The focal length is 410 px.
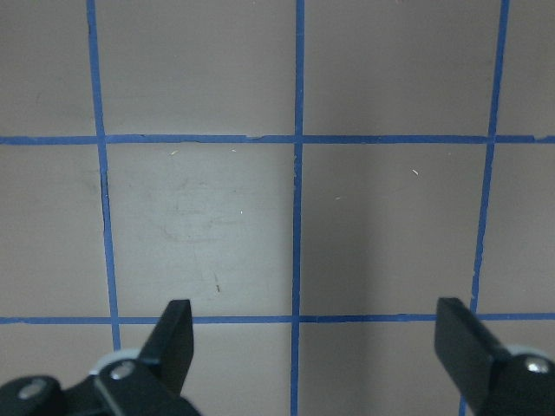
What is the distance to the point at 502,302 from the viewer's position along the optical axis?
0.546 metres

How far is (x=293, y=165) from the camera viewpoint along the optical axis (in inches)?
19.79

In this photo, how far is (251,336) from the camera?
54.6 centimetres

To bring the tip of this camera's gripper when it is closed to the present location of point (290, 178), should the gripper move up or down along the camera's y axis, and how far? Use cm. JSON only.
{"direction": "up", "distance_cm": 7.4}

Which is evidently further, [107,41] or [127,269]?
[127,269]

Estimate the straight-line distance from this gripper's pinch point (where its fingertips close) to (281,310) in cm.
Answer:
39.4

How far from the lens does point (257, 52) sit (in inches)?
18.73

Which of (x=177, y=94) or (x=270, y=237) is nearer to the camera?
(x=177, y=94)

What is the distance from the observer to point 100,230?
51.2 centimetres

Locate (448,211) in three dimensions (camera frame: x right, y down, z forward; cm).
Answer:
(21.0, 0.7, 52.0)

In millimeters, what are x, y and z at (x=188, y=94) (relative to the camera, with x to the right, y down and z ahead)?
(-114, -134, 483)

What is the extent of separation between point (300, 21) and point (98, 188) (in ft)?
1.038

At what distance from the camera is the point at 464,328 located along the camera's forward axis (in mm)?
120

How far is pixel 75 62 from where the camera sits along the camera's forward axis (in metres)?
0.472

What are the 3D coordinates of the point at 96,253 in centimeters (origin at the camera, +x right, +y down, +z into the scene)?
(-24.0, 6.0, 51.8)

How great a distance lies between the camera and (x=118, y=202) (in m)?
0.506

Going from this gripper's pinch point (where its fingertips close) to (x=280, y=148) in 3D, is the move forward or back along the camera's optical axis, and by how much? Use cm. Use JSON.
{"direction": "forward", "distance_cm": 33.9}

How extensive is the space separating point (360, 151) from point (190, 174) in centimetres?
21.2

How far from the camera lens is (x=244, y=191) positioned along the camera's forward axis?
1.664ft

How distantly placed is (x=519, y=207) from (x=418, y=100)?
194 millimetres

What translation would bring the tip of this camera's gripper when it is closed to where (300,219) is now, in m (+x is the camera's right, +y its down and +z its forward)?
(0.009, -0.022, 0.357)

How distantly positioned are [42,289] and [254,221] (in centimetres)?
29.1

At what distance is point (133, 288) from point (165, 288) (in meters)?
0.042

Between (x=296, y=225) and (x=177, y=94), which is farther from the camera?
(x=296, y=225)

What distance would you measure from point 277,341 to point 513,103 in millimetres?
427
